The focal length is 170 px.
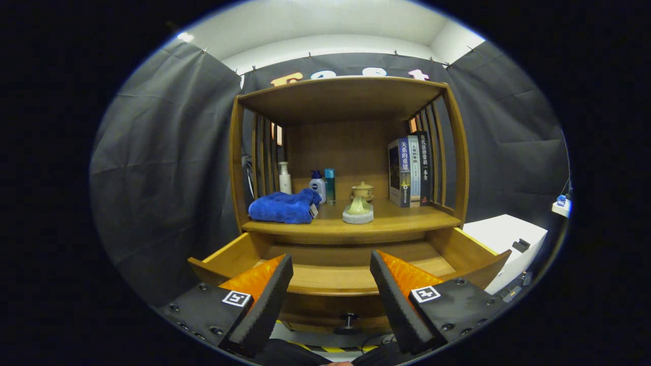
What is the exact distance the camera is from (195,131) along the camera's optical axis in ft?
2.278

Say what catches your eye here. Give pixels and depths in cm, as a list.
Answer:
- blue towel (284,206): 39.0 cm
- drawer (351,277): 31.8 cm
- countertop (407,219): 36.8 cm

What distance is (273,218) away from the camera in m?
0.387

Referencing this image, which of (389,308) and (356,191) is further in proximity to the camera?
(356,191)

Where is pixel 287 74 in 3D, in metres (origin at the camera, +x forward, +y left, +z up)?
(1.063, 0.365, 1.140)

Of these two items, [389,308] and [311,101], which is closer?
[389,308]

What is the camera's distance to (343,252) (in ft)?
1.424

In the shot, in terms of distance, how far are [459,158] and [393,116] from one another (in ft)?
1.212

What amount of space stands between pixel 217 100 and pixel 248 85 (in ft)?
1.444

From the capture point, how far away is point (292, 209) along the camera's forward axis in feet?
1.266

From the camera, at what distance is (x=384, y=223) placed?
14.13 inches

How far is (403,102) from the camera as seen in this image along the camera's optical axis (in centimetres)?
41.8

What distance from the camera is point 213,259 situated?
229 millimetres

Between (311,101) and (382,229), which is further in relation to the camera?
(311,101)

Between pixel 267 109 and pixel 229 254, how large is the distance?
477mm

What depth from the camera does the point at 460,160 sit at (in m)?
0.289

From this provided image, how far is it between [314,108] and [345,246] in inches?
19.95

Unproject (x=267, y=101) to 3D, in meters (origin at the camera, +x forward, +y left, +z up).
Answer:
(0.386, 0.178, 0.288)
